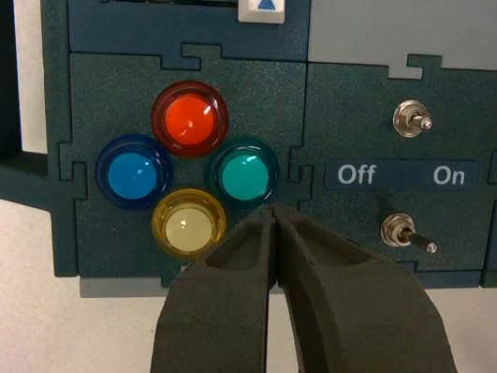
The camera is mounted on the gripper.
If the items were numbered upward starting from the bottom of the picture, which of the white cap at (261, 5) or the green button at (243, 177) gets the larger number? the white cap
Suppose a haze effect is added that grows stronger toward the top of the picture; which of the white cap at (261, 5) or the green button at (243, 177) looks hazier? the white cap
